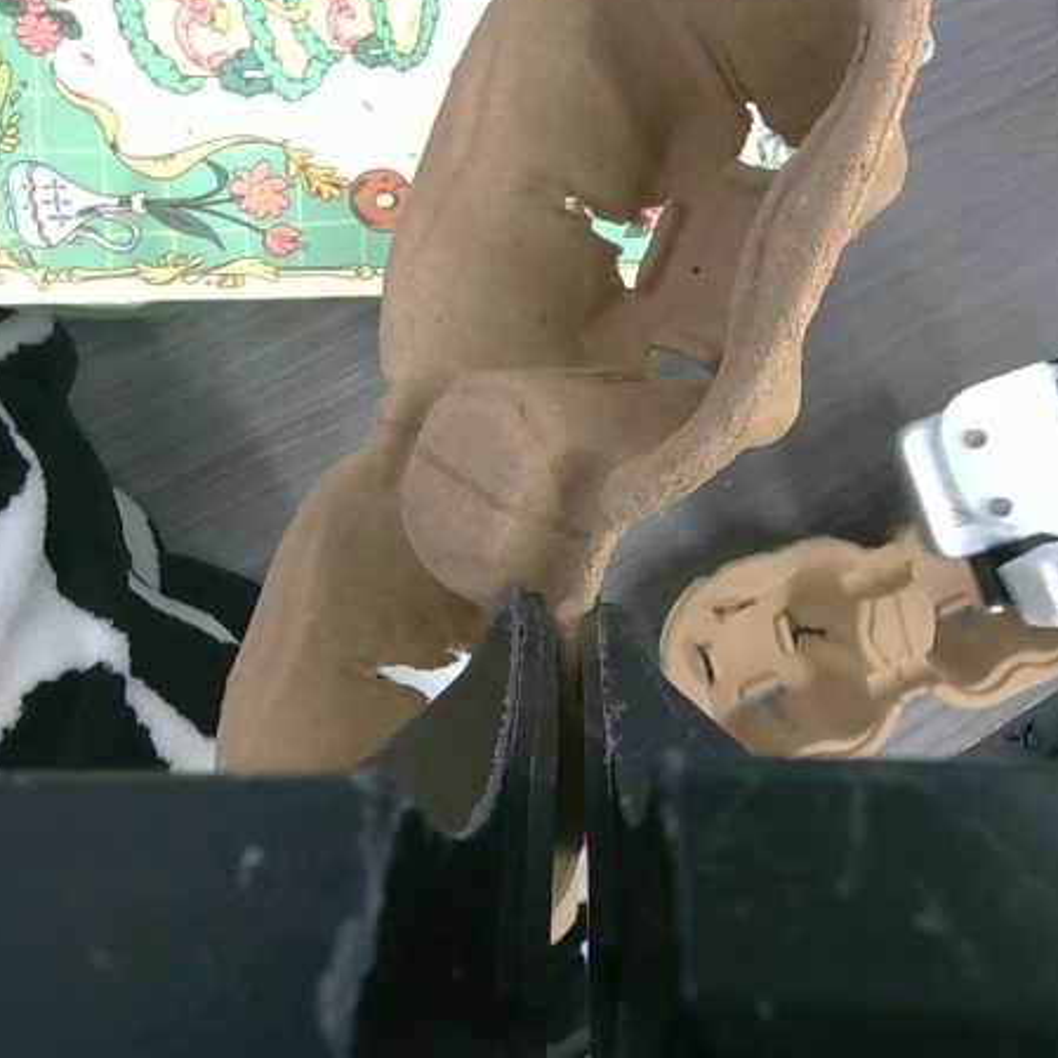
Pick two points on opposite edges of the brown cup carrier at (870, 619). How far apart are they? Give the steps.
True size ≈ 7.5 cm
Edges: (847, 542), (899, 711)
Size in pixels = √((899 − 847)² + (711 − 542)²) = 177 px
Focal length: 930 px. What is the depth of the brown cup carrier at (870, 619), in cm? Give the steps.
Depth = focal length × true size ÷ size in pixels = 930 × 7.5 ÷ 177 = 39.4 cm
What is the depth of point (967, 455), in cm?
26.1
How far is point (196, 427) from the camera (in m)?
0.372
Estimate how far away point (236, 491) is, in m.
0.375
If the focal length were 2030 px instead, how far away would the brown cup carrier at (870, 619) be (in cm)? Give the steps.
Depth = focal length × true size ÷ size in pixels = 2030 × 7.5 ÷ 177 = 86.0 cm
